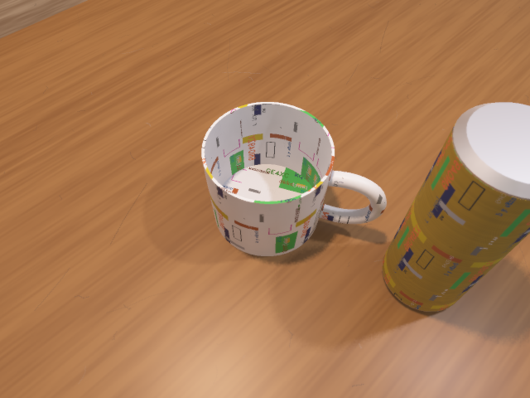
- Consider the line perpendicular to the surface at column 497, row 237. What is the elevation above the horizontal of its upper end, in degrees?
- approximately 0°
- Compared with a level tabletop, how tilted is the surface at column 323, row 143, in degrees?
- approximately 89°
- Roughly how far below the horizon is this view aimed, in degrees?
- approximately 56°
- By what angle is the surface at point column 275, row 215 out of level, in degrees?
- approximately 89°
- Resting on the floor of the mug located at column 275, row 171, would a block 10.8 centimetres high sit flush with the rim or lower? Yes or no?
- no
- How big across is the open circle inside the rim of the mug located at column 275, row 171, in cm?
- approximately 7.7 centimetres
